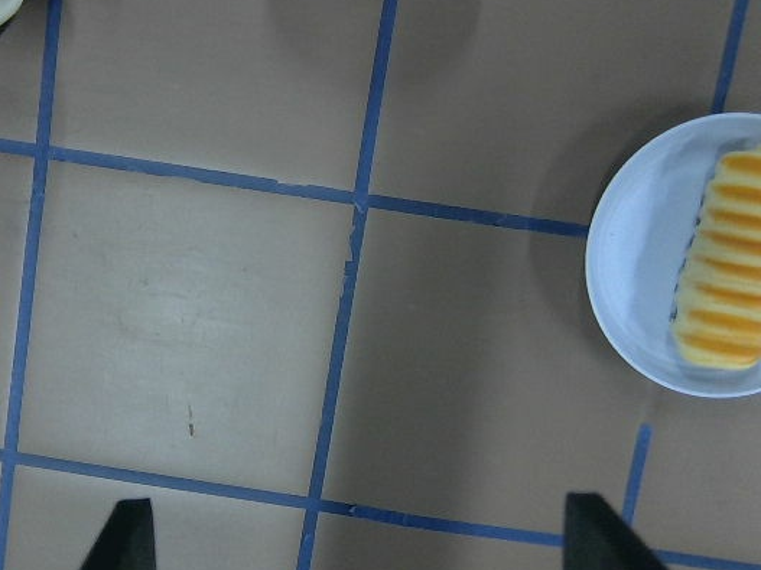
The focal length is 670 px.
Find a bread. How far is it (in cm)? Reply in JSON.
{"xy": [725, 260], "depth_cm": 45.8}
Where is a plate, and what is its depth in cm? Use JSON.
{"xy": [638, 253], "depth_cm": 49.3}
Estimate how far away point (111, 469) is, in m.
0.524
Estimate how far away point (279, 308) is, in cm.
50.6
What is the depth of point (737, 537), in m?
0.520
